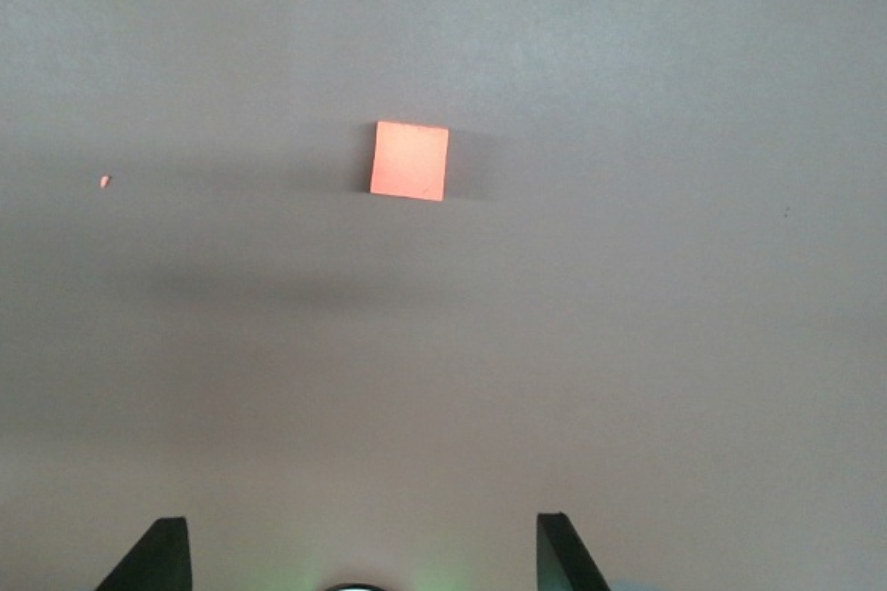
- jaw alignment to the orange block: 2.1 centimetres right; 15.1 centimetres up
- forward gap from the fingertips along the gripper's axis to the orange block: 35.4 centimetres
